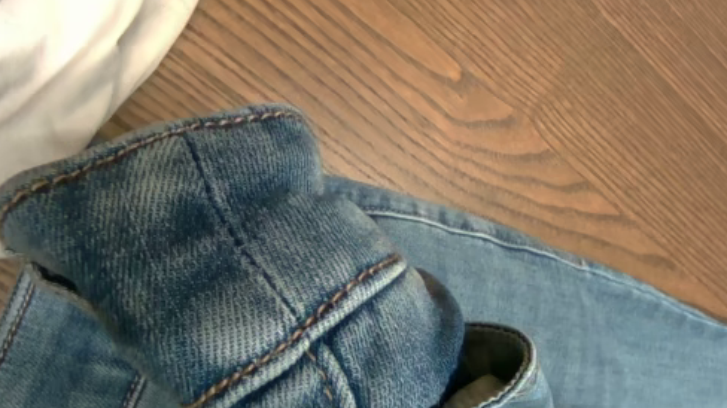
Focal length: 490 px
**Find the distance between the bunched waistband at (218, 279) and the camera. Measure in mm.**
roughly 78 mm

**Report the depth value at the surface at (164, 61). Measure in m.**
roughly 0.199 m

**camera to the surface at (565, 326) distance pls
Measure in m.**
roughly 0.271 m

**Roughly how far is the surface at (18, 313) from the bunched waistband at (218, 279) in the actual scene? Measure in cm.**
roughly 14.4 cm

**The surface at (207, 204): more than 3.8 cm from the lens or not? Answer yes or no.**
yes

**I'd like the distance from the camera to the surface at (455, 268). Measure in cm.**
roughly 24.4 cm

